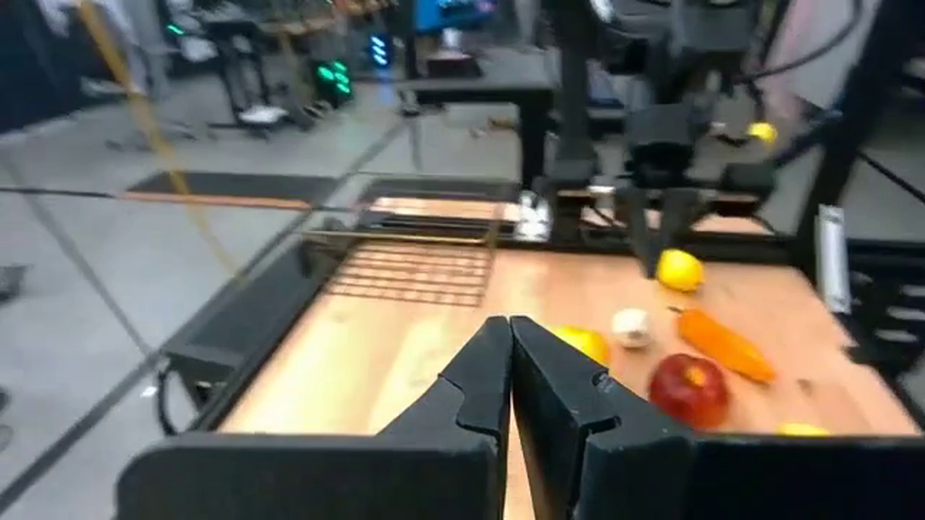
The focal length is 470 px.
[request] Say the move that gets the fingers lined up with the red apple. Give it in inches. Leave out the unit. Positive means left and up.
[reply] [-7.6, -7.8]
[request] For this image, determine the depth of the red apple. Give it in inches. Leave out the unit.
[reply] 16.8
